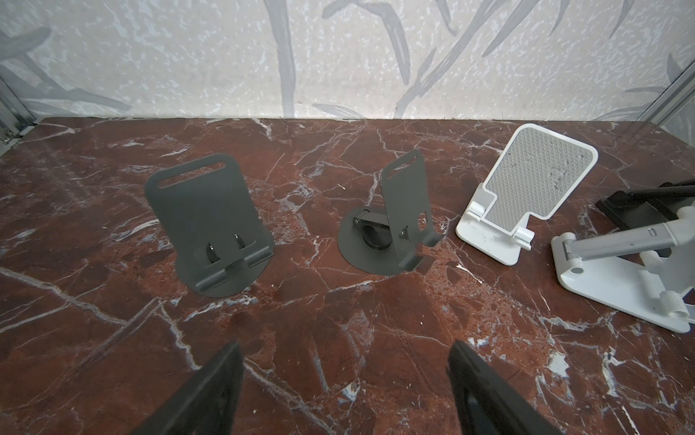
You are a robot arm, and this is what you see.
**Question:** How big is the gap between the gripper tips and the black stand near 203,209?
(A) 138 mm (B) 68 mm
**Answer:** A

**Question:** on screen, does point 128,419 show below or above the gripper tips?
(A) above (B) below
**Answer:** B

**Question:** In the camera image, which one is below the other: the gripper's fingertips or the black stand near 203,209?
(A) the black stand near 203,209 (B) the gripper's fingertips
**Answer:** B

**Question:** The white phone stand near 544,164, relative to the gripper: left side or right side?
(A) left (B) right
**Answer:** B

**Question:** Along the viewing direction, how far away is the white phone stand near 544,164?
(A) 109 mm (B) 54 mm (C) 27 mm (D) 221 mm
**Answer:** D

